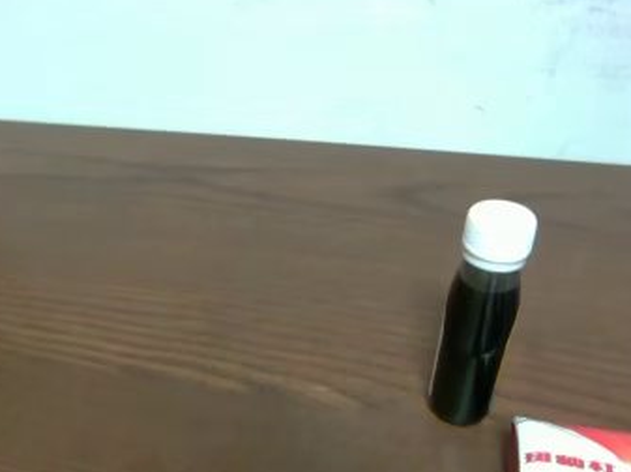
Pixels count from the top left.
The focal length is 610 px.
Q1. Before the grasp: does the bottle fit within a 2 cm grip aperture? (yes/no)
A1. No.

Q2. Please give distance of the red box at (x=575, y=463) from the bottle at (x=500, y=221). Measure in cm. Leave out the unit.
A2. 10.7

